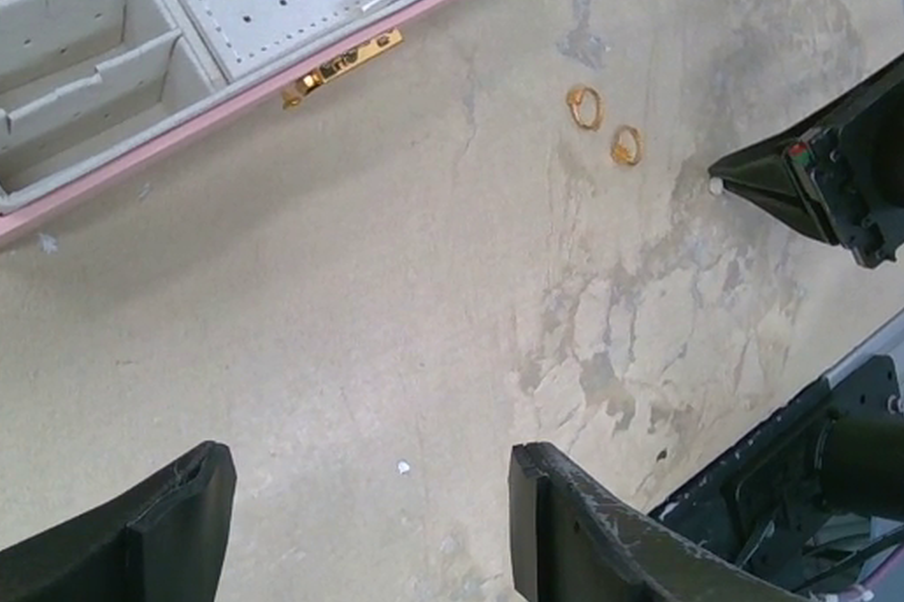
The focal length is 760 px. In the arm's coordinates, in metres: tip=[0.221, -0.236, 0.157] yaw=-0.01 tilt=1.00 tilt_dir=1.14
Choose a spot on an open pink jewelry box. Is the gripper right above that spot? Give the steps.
Open pink jewelry box: pixel (86, 97)
Spot straight below the gripper: (175, 416)
Offset right in the picture ~ -0.045 m
Offset up in the picture ~ 0.085 m
Picture right, in the arm's axes = (cos(yaw), sin(yaw)) = (cos(-0.01), sin(-0.01)) = (1.000, -0.010)
Picture up, in the arm's axes = (-sin(yaw), cos(yaw)) = (0.010, 1.000)
Move = offset right * picture right + offset up * picture up = -0.045 * (1.000, -0.010) + 0.085 * (0.010, 1.000) = (-0.044, 0.085) m
Target = tip + move = (0.221, -0.236) + (-0.044, 0.085) = (0.177, -0.151) m
Length of the move = sqrt((-0.044)**2 + 0.085**2) = 0.096 m
Lined up (within 0.02 m)? 0.096 >= 0.02, so no
